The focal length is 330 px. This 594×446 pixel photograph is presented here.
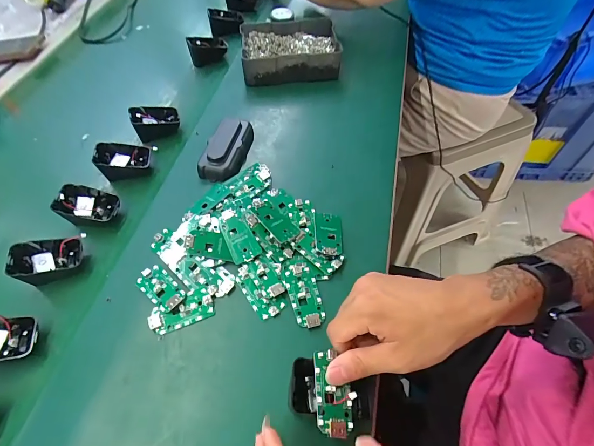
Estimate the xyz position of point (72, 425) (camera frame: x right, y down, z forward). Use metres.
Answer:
(-0.202, 0.182, 0.272)

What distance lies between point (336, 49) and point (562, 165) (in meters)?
1.227

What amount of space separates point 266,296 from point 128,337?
14.4cm

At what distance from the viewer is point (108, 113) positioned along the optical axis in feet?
2.833

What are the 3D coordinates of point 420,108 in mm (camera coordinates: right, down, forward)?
(269, -248, 754)

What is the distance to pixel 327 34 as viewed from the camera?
0.607 m

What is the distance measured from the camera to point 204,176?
16.97 inches

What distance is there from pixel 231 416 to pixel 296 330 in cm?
9.5

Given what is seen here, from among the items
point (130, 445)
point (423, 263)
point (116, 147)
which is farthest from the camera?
point (423, 263)

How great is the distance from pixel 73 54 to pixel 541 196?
156.6cm

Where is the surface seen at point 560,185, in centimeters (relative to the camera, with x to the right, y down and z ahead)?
(101.4, -14.0, 134.2)

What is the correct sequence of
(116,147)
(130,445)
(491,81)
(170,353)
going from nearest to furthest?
(130,445) → (170,353) → (116,147) → (491,81)

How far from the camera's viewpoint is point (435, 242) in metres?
1.079

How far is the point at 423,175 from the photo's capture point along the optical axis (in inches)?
34.53

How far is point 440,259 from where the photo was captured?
1.174 meters

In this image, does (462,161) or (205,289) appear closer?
(205,289)

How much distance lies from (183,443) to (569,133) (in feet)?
4.981

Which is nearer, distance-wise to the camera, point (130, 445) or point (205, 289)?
point (130, 445)

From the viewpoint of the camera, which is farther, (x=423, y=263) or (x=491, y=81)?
(x=423, y=263)

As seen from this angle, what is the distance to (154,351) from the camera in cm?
30.5

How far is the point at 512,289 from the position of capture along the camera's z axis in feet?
0.902

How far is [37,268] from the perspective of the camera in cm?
34.3

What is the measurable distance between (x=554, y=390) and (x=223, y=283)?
0.369 metres
